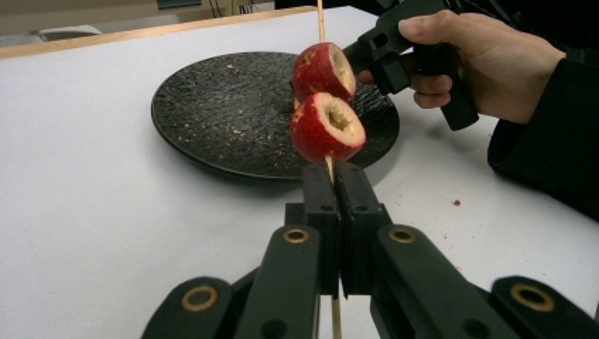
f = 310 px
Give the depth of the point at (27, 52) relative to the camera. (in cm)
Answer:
35.9 centimeters
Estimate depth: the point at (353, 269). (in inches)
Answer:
3.1 inches
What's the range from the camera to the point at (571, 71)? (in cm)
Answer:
19.9 centimeters
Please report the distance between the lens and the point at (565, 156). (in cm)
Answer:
21.6 centimeters
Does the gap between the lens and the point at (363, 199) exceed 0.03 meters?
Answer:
yes
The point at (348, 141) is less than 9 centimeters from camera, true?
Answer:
no
